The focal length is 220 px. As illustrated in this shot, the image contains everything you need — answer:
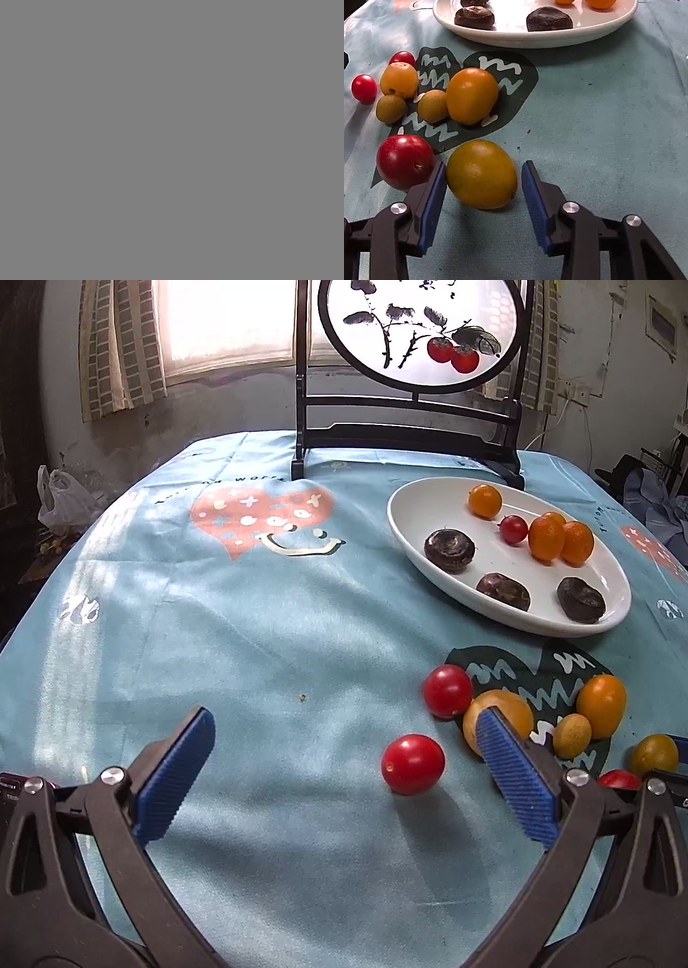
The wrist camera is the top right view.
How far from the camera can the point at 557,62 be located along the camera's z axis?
18.5cm

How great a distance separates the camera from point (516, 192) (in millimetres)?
132

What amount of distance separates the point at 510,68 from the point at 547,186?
117 mm

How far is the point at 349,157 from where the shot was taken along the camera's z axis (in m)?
0.159

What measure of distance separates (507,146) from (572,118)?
0.166 feet

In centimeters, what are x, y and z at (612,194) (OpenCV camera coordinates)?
(5.9, 3.4, 12.0)

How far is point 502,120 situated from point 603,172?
82mm

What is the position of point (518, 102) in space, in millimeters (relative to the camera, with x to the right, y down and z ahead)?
(2, -28, 161)

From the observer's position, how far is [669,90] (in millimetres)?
149

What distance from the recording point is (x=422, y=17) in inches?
10.55

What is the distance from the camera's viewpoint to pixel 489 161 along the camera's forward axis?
112mm

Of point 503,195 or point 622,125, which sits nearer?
point 503,195

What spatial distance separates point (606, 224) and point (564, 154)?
6.4cm

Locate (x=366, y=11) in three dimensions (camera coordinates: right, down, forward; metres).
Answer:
(-0.329, -0.284, 0.336)

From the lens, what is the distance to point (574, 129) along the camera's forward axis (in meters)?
0.147

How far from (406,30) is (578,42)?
0.795 feet

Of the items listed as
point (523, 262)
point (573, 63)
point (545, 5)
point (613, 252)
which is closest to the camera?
point (613, 252)

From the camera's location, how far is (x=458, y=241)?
0.391 feet

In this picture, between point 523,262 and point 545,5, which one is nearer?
point 523,262

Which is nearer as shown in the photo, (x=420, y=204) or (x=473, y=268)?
(x=420, y=204)

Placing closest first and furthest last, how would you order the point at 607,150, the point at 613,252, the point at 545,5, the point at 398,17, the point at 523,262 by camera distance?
the point at 613,252, the point at 523,262, the point at 607,150, the point at 545,5, the point at 398,17

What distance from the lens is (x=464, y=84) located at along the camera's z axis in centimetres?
14.3

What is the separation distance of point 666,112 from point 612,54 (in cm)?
7.6
